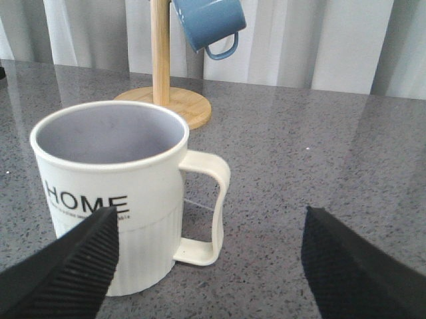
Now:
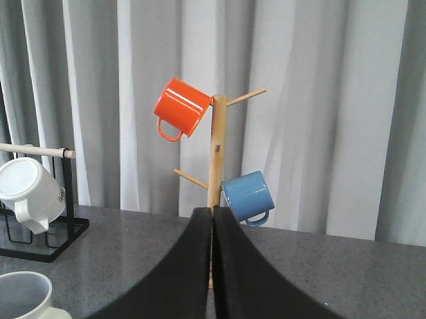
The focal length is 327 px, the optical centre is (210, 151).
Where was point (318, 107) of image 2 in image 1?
out of view
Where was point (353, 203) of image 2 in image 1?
[350, 43]
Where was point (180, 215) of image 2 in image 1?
[131, 70]
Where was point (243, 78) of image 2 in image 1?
out of view
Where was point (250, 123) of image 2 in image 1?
out of view
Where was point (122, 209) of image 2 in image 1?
[54, 63]
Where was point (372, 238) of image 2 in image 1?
[367, 93]
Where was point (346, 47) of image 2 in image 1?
out of view
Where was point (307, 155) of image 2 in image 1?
out of view
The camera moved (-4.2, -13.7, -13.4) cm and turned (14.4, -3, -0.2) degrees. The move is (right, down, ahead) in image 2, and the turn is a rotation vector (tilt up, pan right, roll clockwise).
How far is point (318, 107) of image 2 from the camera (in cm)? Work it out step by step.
Match in image 1: out of view, so can't triangulate
Depth by eye ≈ 63.3 cm
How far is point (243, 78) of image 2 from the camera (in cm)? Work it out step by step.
Match in image 1: out of view, so can't triangulate
Depth by eye ≈ 65.1 cm
